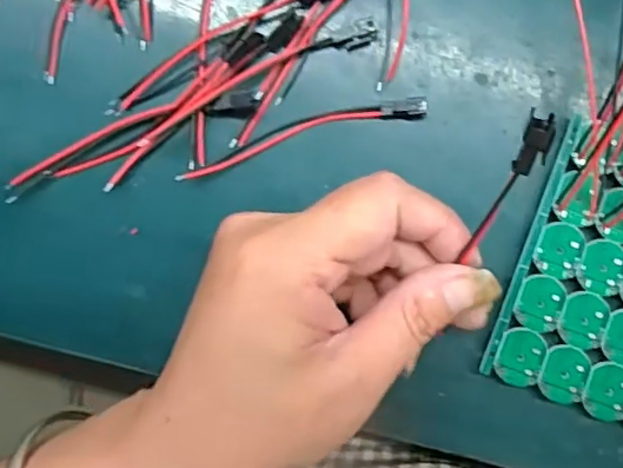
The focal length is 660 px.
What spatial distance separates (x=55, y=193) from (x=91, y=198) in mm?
14

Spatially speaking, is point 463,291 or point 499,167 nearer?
point 463,291

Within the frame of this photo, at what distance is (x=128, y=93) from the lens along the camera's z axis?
276mm

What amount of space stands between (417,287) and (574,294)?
8.0 centimetres

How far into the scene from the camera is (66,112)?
280 millimetres

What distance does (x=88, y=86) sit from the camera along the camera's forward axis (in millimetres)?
278

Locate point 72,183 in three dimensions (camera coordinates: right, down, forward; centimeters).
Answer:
(-9.3, -2.1, 27.8)

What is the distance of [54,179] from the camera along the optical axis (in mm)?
278

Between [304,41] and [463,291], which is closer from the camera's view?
[463,291]

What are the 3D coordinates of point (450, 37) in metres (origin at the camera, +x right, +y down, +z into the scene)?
(0.058, -0.082, 0.265)

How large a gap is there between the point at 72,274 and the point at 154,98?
7.6cm

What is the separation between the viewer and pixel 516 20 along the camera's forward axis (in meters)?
0.261

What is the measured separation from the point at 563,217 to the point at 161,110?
16.5 centimetres

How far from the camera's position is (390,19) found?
0.866 feet

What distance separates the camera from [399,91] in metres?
0.265

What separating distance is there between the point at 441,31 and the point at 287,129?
2.98 inches

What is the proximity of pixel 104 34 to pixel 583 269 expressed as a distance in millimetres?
214

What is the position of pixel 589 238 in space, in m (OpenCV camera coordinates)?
(0.111, 0.002, 0.254)

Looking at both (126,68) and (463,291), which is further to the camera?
(126,68)

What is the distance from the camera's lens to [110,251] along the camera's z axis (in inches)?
10.96

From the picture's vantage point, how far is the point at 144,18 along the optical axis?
27.3cm
